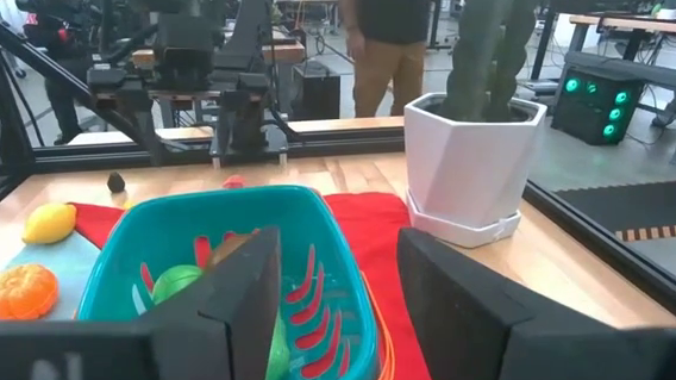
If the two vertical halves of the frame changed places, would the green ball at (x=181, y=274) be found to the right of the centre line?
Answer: yes
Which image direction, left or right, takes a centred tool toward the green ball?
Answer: left
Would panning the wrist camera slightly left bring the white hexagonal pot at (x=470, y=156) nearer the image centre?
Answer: no
